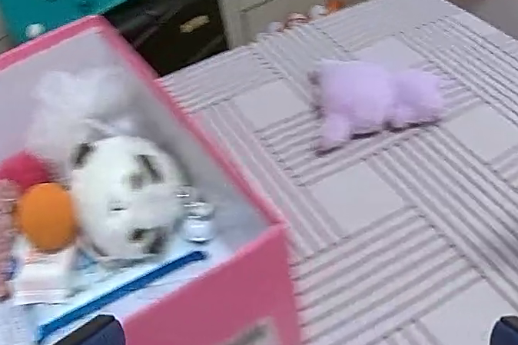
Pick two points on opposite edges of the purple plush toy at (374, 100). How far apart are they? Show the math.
Real size ~ 10.0 cm
Endpoints: (317, 107), (441, 94)
Size in pixels = sqrt((441 - 317)**2 + (107 - 94)**2) = 125 px
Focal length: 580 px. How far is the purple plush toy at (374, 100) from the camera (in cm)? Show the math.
Depth = focal length * real size / size in pixels = 580 * 10.0 / 125 = 46.4 cm
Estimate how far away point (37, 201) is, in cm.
33.4
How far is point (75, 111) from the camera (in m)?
0.365
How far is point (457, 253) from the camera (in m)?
0.368
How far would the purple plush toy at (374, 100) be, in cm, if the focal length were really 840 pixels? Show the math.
Depth = focal length * real size / size in pixels = 840 * 10.0 / 125 = 67.2 cm
